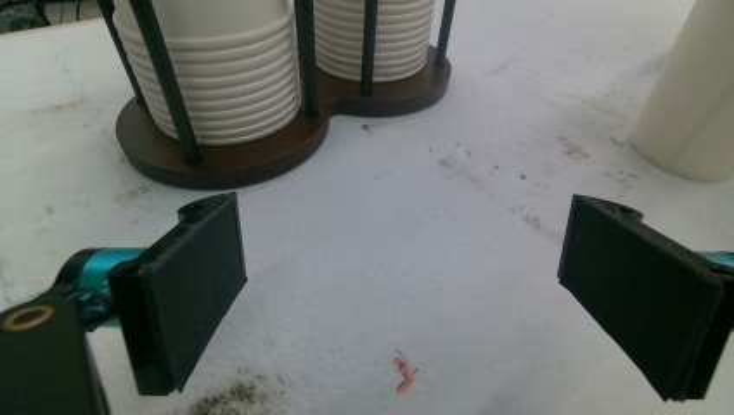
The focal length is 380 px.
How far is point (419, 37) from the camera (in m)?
0.222
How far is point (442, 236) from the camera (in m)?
0.159
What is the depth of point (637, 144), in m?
0.210
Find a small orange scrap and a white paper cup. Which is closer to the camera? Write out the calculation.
Small orange scrap: at (400, 363), depth ~ 11.9 cm
White paper cup: at (681, 137), depth ~ 18.7 cm
Depths: 11.9 < 18.7
Answer: small orange scrap
